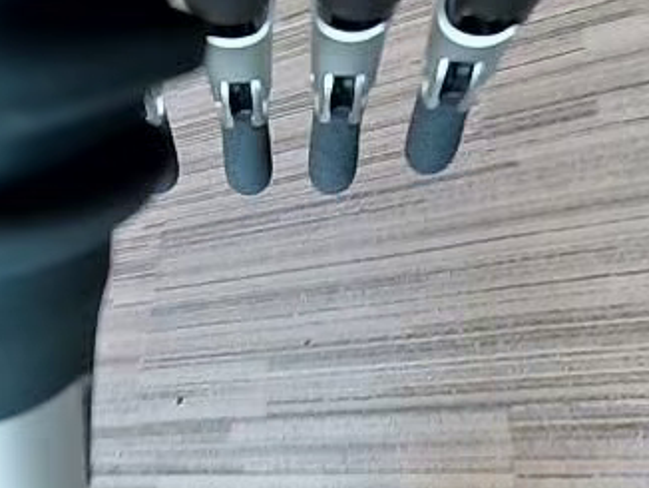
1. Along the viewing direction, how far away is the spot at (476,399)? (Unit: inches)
26.8 in.
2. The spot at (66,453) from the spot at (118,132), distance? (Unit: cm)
6.6 cm.
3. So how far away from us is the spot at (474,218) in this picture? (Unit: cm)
77.8 cm.
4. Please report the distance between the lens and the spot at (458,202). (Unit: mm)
795 mm.
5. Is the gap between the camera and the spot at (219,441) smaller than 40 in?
Yes.
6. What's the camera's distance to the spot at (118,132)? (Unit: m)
0.057 m.
